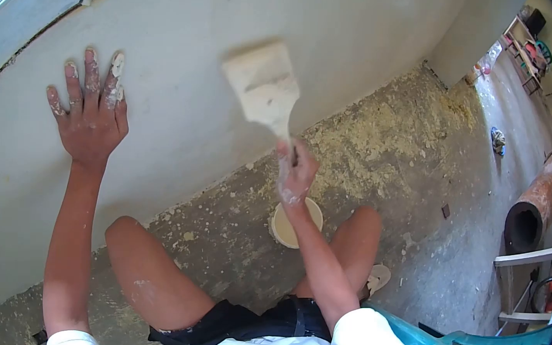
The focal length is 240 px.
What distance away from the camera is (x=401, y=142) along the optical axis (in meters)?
0.953

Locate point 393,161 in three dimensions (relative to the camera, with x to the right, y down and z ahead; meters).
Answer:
(0.502, -0.044, 0.923)

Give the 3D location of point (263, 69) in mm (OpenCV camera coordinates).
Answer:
(-12, -139, 300)

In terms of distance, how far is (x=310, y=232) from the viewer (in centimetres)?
38.3

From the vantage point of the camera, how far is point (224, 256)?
2.418 feet

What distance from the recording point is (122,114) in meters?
0.235

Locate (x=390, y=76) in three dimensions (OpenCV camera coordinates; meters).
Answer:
(0.597, -0.466, 1.027)

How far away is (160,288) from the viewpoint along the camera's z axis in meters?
0.372

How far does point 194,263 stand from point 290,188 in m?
0.530

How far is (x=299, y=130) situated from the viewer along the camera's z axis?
0.878 meters

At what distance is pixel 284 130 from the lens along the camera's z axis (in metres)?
0.356

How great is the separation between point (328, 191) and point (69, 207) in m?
0.778

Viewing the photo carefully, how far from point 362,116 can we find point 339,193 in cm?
35.1

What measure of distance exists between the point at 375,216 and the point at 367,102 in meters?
0.601

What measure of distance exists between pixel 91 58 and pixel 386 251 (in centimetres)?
99.4

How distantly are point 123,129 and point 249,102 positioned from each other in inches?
6.61

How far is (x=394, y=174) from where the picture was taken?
91.1 centimetres

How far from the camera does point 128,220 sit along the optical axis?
1.404ft
